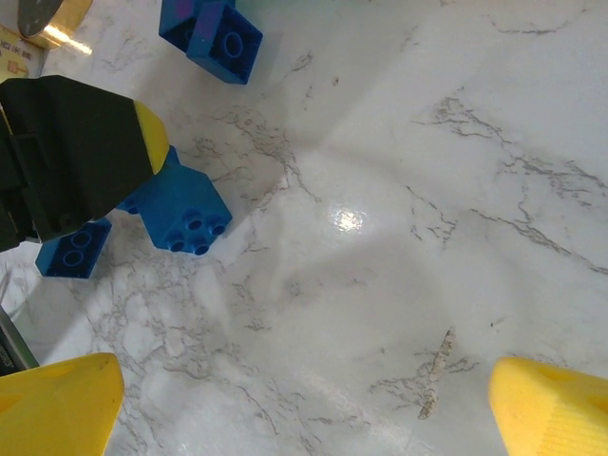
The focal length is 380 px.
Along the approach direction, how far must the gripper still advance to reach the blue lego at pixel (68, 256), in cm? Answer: approx. 16.1 centimetres
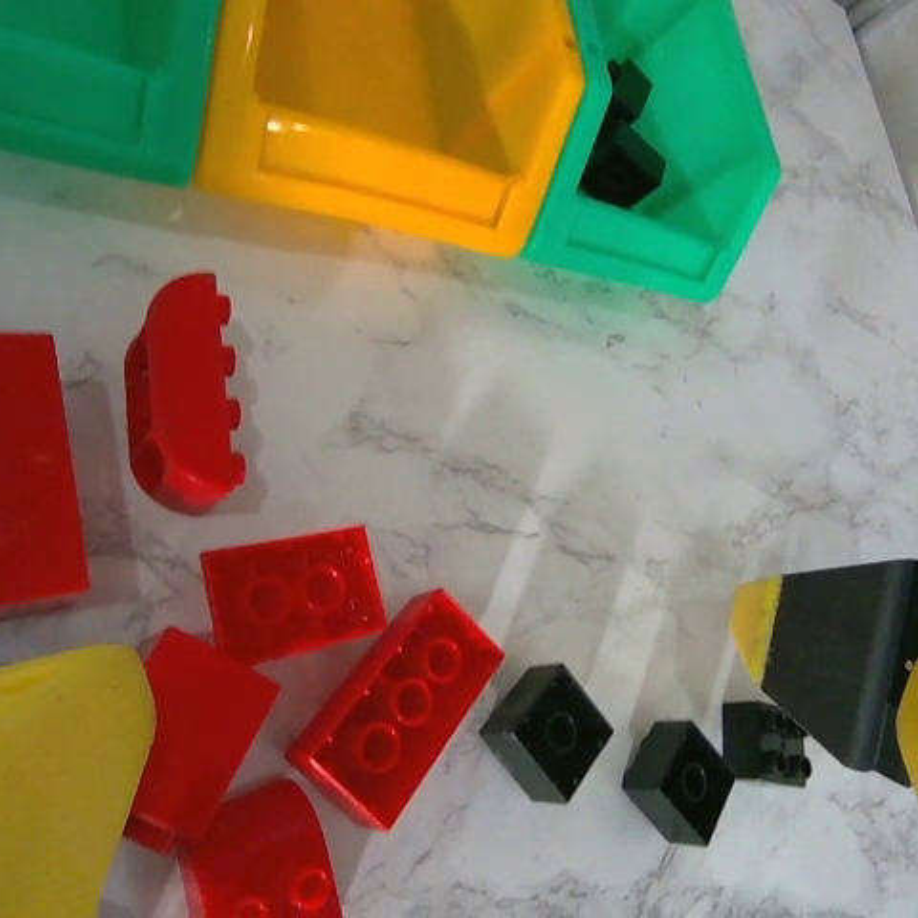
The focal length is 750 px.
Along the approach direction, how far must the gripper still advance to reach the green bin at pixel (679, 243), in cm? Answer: approx. 27.0 centimetres
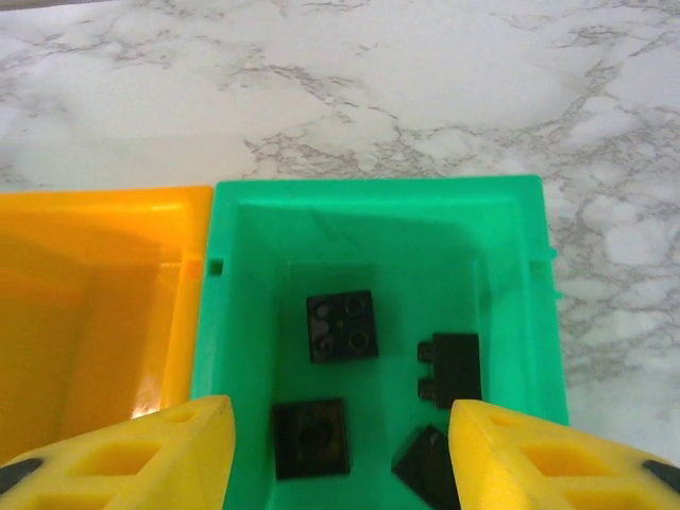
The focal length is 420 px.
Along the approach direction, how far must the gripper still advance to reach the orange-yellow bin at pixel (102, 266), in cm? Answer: approx. 14.5 centimetres
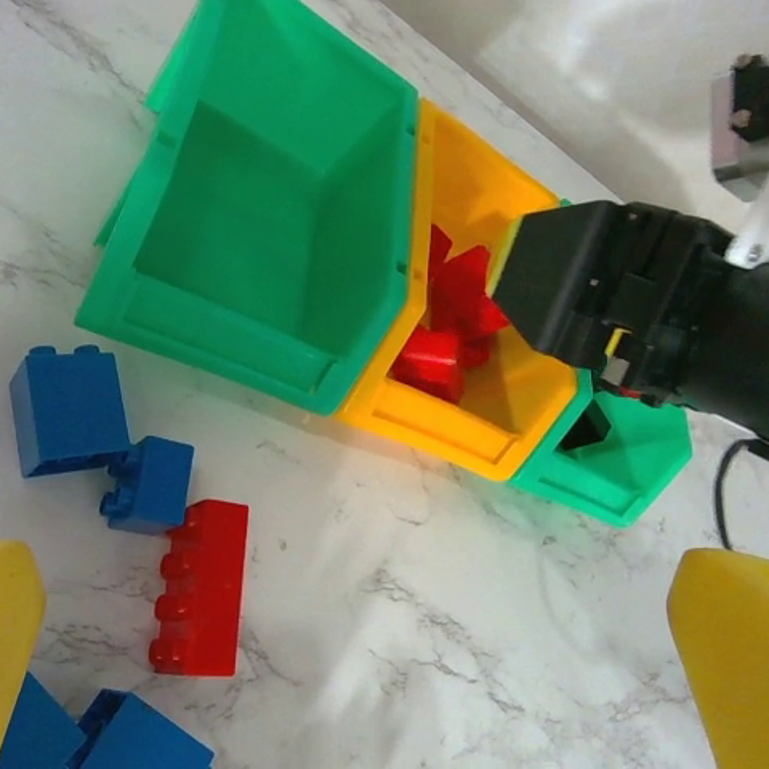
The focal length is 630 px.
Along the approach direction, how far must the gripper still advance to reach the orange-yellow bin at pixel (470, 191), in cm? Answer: approx. 33.0 centimetres
